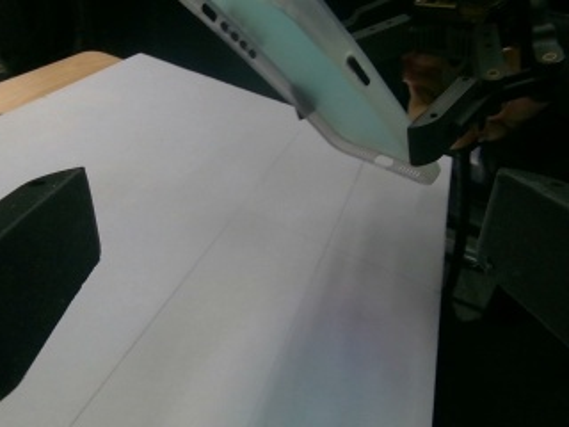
what depth is the spot at x=36, y=321 at
Measure in centimeters. Digits only. 6.6
what depth is the spot at x=47, y=32 at
Measure in centimeters. Digits only. 151.2
what depth is the spot at x=436, y=209 at
Measure in centimeters. Digits only. 44.8
what depth is the spot at x=112, y=310 at
Measure in centimeters. Digits only. 27.0
what depth is the spot at x=409, y=72 at
Measure in centimeters. Digits only. 25.7
what depth is the spot at x=543, y=303 at
Measure in centimeters. Digits only. 7.7
I want to know how far the spot at x=166, y=64 is from the camera. Measure in centimeters. Digits only. 59.5
